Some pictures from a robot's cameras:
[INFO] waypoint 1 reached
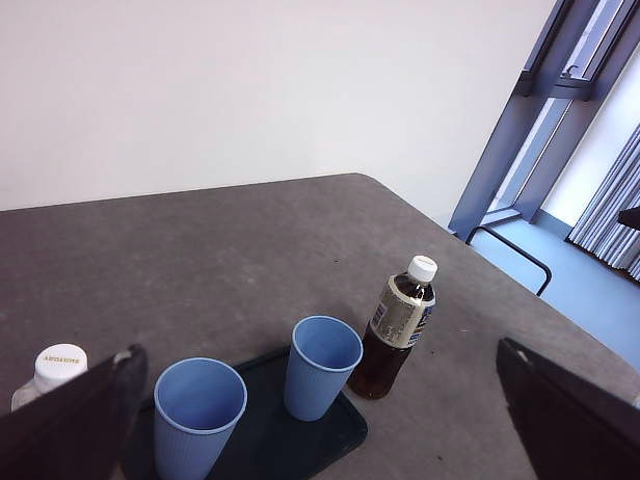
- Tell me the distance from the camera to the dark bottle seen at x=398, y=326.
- 570 mm
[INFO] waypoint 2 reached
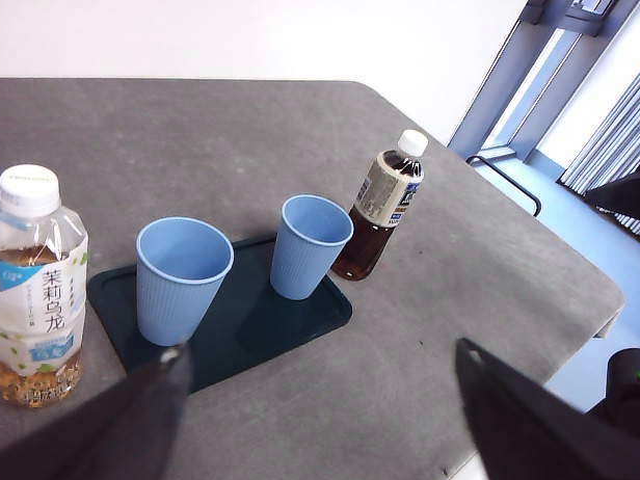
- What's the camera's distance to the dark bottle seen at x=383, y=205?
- 555 mm
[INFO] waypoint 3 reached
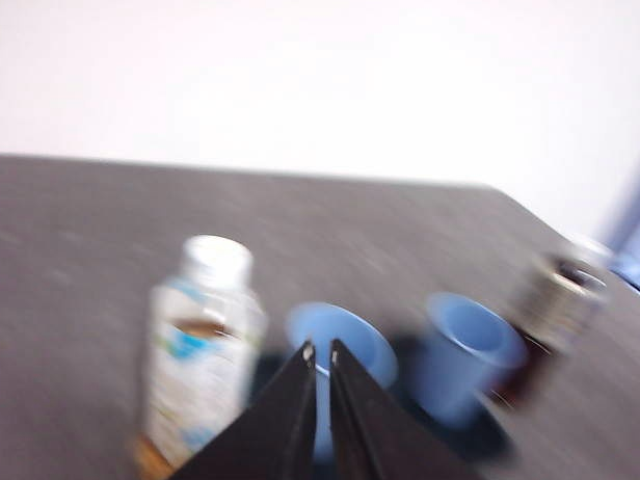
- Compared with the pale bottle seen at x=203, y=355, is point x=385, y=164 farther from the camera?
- Yes
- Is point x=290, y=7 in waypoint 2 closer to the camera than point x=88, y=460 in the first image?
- No
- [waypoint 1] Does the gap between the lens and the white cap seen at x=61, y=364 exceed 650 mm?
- No
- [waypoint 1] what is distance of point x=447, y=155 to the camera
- 1575 mm
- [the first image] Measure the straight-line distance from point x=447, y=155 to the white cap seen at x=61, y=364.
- 1446 mm
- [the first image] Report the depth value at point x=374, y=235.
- 1021 mm
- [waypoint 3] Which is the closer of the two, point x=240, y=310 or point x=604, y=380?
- Point x=240, y=310
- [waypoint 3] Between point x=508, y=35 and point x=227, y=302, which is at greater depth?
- Point x=508, y=35
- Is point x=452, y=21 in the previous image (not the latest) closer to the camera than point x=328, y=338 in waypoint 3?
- No
